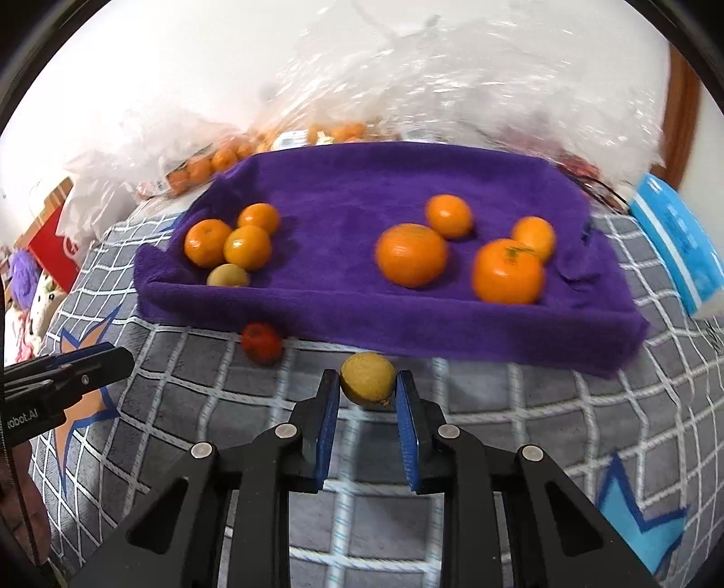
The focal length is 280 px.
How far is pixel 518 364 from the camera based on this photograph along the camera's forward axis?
136 mm

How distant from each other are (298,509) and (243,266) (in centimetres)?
15.4

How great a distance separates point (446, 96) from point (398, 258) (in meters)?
0.213

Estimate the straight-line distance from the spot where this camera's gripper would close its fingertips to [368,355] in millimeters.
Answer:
18

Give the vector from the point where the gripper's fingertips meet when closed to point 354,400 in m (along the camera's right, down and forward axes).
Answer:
(-0.007, 0.003, -0.014)

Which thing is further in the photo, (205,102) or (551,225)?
(205,102)

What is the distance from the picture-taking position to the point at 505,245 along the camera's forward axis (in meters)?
0.139

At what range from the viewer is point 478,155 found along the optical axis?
0.762ft

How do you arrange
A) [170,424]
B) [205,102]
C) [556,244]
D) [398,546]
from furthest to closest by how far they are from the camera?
1. [205,102]
2. [556,244]
3. [170,424]
4. [398,546]

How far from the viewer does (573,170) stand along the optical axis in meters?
0.231

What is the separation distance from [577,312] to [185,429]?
8.80 inches

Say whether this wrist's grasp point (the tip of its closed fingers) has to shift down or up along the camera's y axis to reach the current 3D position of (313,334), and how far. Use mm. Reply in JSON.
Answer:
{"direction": "up", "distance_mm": 22}

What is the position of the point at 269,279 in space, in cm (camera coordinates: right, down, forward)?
(-6.8, -2.0, 18.7)

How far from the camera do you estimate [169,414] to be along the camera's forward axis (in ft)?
0.428

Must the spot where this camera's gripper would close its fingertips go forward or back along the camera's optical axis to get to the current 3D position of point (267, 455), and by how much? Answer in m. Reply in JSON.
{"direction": "back", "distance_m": 0.064}

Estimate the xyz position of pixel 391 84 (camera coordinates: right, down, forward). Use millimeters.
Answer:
(29, -267, 255)

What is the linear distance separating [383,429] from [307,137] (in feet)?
1.048

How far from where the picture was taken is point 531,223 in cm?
16.3

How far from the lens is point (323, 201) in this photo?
0.241m

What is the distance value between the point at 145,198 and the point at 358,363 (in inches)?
19.52

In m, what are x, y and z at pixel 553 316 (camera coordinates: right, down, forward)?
(0.090, 0.004, 0.114)

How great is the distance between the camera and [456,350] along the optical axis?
0.453 feet

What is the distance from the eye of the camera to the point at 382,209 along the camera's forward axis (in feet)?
0.741

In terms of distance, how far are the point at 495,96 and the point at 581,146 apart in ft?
0.564

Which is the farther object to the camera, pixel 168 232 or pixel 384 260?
pixel 168 232

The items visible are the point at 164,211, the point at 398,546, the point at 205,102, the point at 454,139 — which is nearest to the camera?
the point at 398,546
